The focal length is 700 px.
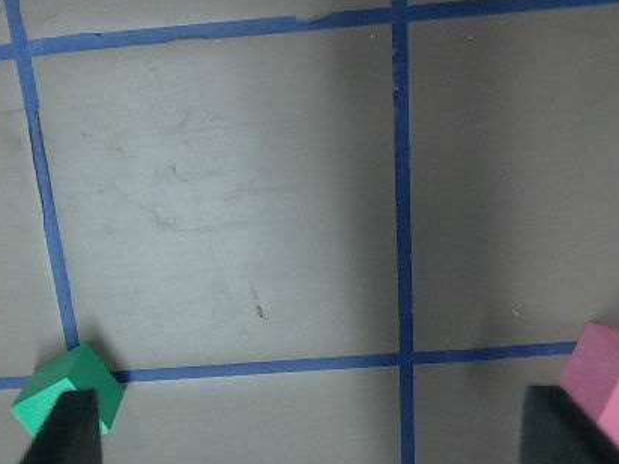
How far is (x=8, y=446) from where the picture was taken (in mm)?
519

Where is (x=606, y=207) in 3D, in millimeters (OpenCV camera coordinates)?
(195, -16, 478)

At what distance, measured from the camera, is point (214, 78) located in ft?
1.448

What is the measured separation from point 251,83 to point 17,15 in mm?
151

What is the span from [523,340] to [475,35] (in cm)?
21.4

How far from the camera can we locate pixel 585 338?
1.641 feet

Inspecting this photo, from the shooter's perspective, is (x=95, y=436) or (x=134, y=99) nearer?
(x=95, y=436)

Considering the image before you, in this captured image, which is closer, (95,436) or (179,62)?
(95,436)

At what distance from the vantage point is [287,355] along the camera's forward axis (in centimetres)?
50.4

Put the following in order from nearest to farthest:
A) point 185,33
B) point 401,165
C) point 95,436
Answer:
point 95,436 → point 185,33 → point 401,165

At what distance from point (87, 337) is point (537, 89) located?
1.134 ft

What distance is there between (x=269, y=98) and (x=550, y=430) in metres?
0.344

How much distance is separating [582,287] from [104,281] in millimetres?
329

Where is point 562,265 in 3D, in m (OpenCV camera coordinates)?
(0.171, 0.022, 0.490)

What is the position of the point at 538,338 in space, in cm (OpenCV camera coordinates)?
(16.0, 7.5, 50.6)

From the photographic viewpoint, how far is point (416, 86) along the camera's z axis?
44.8 cm

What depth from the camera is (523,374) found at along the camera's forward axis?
1.690ft

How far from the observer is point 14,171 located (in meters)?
0.454

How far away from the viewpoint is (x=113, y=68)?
436mm

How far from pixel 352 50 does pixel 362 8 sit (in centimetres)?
2.6

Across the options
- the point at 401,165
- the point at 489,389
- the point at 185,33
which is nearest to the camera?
the point at 185,33

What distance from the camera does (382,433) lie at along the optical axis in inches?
20.73
